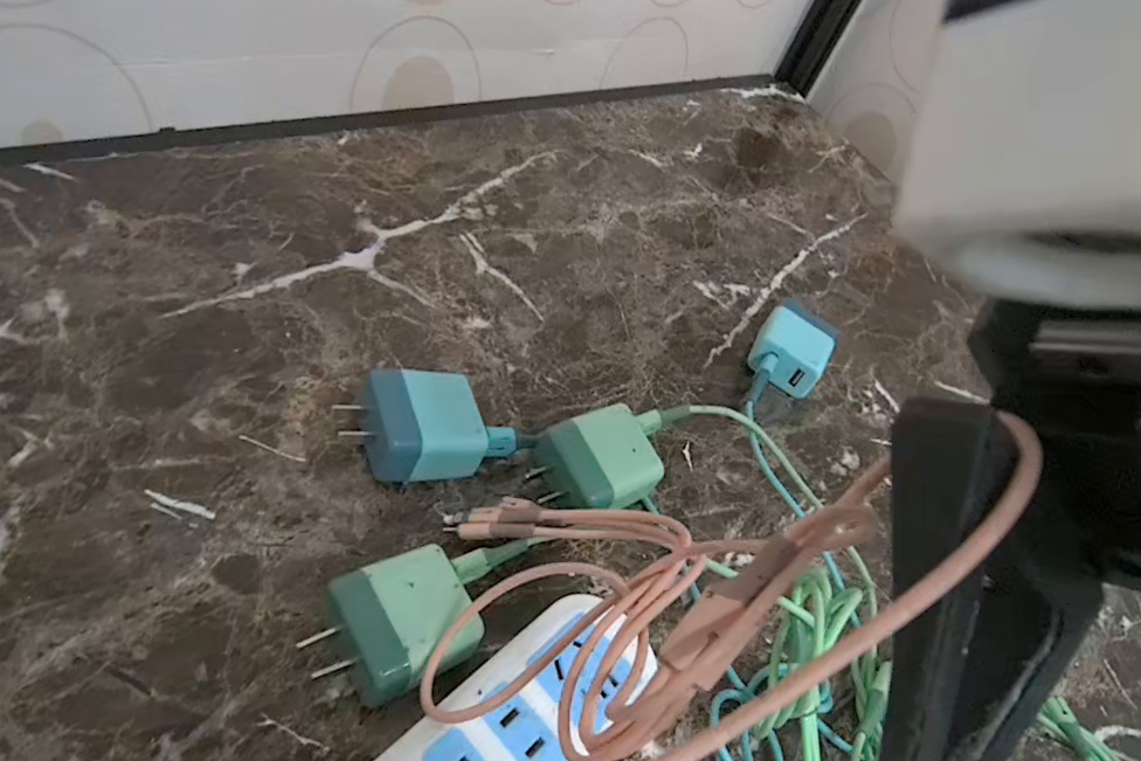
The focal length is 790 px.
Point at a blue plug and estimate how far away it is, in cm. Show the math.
Position in the image: (433, 441)
Edges: (440, 373), (440, 479)
Size in pixels = 479 - 373 = 106 px
Physical size: about 4.4 cm
Distance from the camera = focal length * physical size / size in pixels = 790 * 4.4 / 106 = 32.8 cm
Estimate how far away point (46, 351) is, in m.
0.313
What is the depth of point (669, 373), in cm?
44.2
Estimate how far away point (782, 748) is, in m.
0.331
